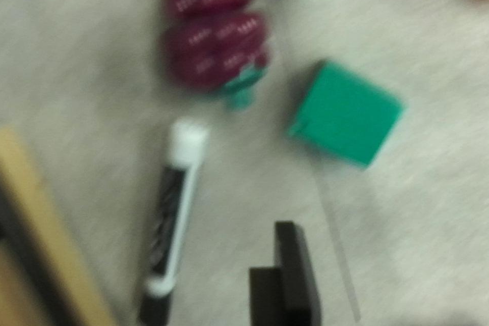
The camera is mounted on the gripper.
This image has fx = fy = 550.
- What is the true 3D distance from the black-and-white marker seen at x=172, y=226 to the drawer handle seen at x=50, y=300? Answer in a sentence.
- The drawer handle seen at x=50, y=300 lies at a distance from the black-and-white marker seen at x=172, y=226 of about 7.6 cm.
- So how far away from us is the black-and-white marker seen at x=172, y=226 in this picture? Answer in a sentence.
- From the lens, the black-and-white marker seen at x=172, y=226 is about 28.4 cm away.
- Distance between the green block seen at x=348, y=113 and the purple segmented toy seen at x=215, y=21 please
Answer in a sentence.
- The real-world distance between the green block seen at x=348, y=113 and the purple segmented toy seen at x=215, y=21 is approximately 6.7 cm.
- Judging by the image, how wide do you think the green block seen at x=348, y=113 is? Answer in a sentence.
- To grasp the green block seen at x=348, y=113, the gripper must open about 4.0 cm.
